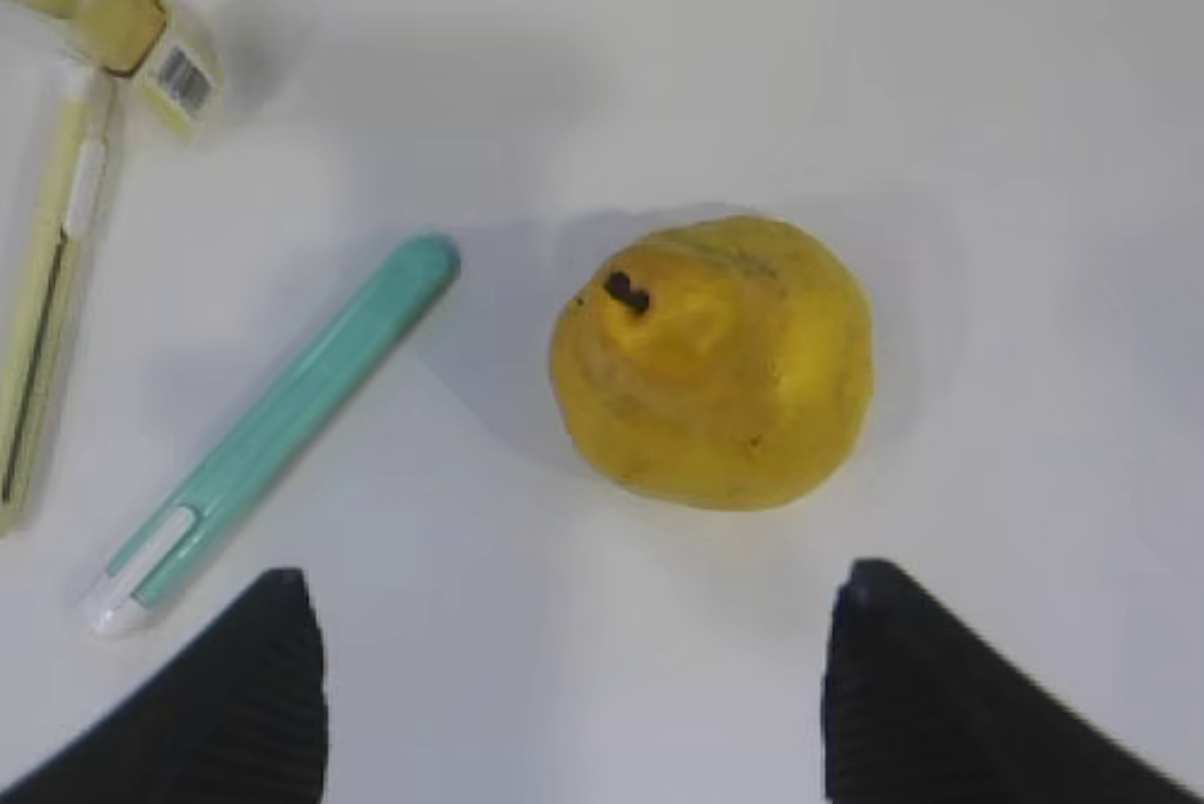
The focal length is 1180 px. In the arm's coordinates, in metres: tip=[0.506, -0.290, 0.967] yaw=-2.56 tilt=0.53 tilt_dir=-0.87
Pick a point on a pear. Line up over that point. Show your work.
Pear: pixel (717, 363)
Where the gripper would land: (605, 521)
Gap right in the image ≈ 0.024 m
Gap up in the image ≈ 0.033 m
Image right, in the arm's axes = (cos(yaw), sin(yaw)) = (cos(-2.56), sin(-2.56)) = (-0.836, -0.549)
Image up, in the arm's axes = (-sin(yaw), cos(yaw)) = (0.549, -0.836)
Move = gap right · image right + gap up · image up = 0.024 · (-0.836, -0.549) + 0.033 · (0.549, -0.836) = (-0.002, -0.041) m
New position = tip + move = (0.506, -0.290) + (-0.002, -0.041) = (0.504, -0.331) m
Distance to move = √((-0.002)² + (-0.041)²) = 0.041 m
Already lined up (within 0.02 m)? 0.041 ≥ 0.02, so no
